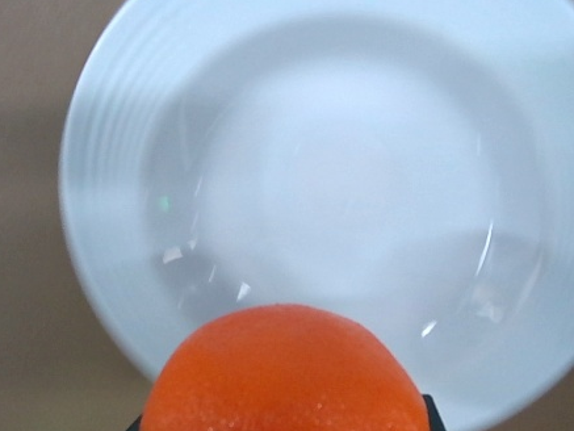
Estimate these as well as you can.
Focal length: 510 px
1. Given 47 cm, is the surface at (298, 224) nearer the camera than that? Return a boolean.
true
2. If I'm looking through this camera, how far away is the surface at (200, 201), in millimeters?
~217 mm
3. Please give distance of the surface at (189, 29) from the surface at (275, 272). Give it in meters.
~0.104 m
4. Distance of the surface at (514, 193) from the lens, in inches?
~7.6 in
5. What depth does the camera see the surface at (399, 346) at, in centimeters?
~22.7 cm
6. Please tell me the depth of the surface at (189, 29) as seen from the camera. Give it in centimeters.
~18.0 cm
